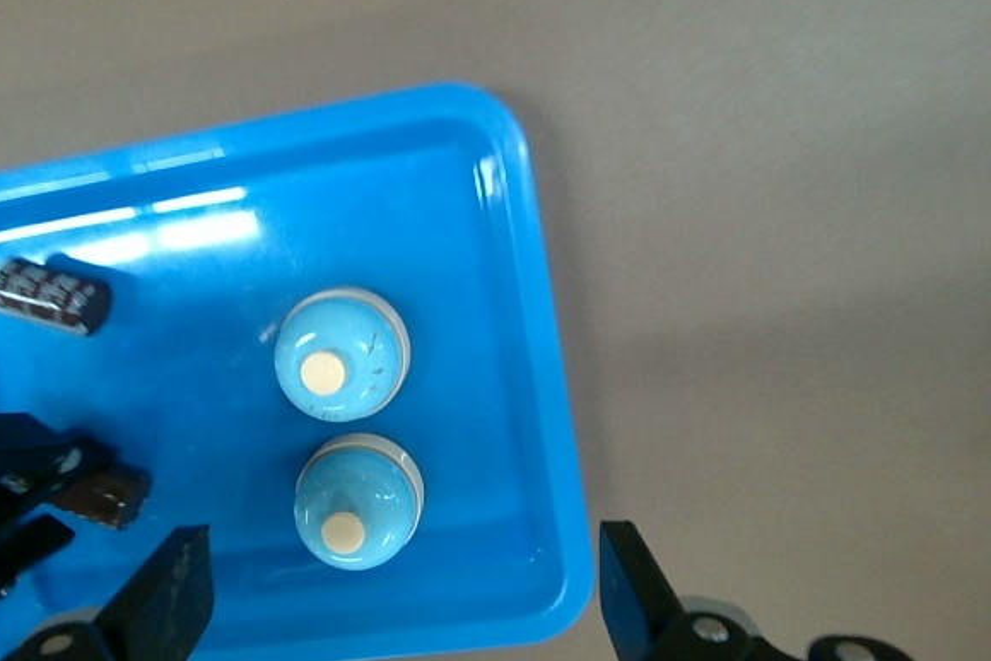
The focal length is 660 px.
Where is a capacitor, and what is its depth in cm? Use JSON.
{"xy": [40, 292], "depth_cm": 31.6}
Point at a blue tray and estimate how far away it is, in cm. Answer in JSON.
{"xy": [400, 193], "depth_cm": 31.8}
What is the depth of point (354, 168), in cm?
31.9
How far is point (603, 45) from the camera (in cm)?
30.2
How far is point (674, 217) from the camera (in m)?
0.310
